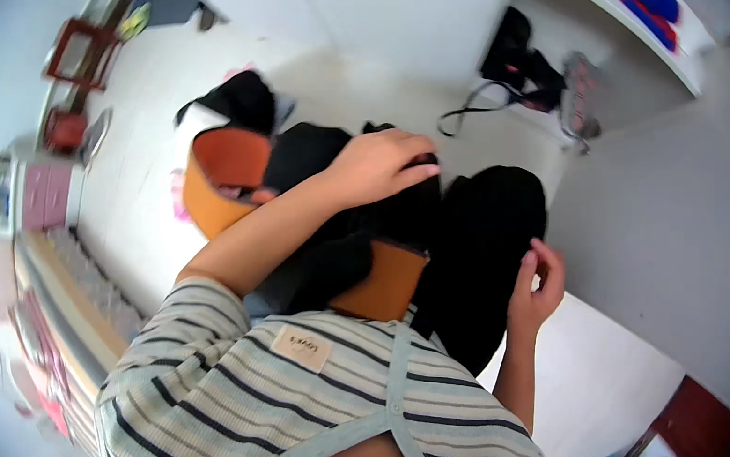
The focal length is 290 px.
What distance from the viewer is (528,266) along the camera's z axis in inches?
10.75

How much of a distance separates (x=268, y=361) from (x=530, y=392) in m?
0.35

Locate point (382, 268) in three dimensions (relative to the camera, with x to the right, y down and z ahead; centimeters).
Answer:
(2.4, 5.4, 38.5)

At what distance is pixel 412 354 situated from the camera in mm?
237

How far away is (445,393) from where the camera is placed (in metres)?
0.20

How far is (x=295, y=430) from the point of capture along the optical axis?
5.87 inches

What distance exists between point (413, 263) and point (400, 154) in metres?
0.16

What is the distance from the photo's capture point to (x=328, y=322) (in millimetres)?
244

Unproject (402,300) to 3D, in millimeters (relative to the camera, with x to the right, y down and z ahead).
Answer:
(52, 98, 383)

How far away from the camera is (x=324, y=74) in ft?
2.54

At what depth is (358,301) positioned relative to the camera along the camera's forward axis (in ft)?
1.25

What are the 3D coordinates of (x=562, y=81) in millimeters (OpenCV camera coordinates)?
(534, -387, 558)

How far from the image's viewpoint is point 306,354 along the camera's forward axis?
0.652ft

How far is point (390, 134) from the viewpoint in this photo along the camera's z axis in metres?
0.30

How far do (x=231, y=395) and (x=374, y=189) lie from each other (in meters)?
0.23
